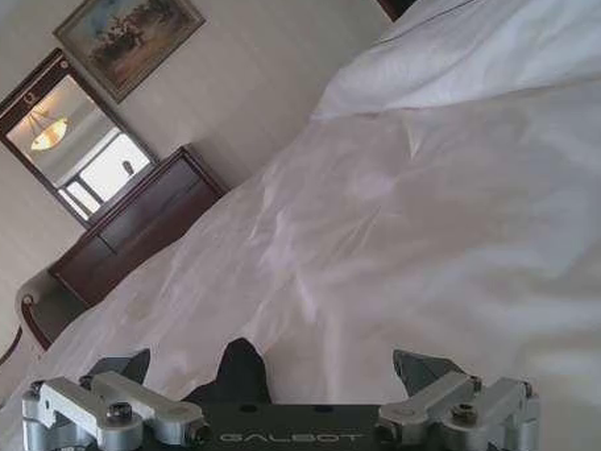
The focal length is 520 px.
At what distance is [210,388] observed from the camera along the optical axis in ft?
1.342

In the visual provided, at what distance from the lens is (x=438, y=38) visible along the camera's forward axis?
0.750 meters

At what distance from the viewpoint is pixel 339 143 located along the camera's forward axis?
2.964ft

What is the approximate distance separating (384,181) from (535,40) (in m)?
0.185

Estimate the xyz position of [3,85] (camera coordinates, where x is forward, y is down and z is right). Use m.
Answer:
(3.210, -0.921, -1.937)

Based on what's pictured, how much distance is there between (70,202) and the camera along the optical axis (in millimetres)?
3350

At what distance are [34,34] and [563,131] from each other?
3587 millimetres

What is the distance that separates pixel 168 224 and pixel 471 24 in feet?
8.536

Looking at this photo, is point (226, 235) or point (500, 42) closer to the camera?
point (500, 42)

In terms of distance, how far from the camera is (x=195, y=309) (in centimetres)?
65.7

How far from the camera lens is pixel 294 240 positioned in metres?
0.618

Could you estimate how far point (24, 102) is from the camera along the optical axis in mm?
3187

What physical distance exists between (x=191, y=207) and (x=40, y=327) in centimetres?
112.2

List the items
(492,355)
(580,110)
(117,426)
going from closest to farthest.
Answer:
1. (117,426)
2. (492,355)
3. (580,110)

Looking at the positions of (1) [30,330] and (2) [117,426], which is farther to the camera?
(1) [30,330]

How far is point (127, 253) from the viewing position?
306.0cm

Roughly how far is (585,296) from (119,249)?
10.057ft

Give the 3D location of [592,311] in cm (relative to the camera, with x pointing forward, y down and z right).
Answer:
(23.5, 3.8, 12.6)

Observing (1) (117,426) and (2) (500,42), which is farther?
(2) (500,42)

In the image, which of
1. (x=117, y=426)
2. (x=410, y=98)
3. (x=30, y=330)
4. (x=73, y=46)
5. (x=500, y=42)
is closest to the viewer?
(x=117, y=426)

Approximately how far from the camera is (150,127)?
338.8 cm

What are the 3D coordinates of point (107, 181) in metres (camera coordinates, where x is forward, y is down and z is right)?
(3.393, -0.299, -1.305)

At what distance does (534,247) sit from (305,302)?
0.644 ft
